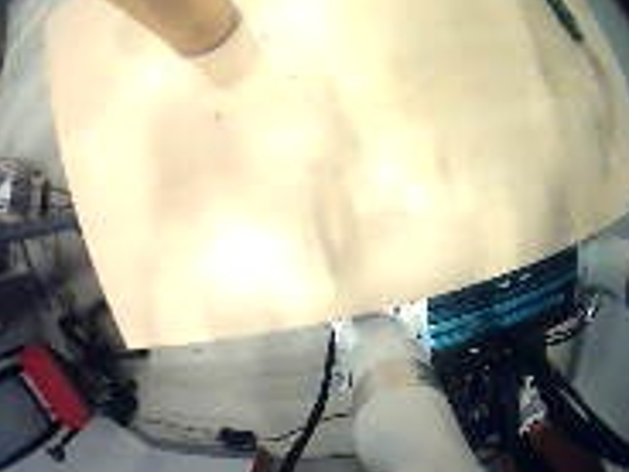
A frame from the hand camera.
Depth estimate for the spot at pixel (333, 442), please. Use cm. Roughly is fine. Somewhere near 129 centimetres.
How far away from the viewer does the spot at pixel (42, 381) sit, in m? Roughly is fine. I'd say 0.65 metres.
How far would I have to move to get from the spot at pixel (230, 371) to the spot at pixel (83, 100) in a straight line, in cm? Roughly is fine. That's roughly 131 centimetres.
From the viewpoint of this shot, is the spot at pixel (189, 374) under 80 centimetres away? No
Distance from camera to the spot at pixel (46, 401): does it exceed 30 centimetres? Yes
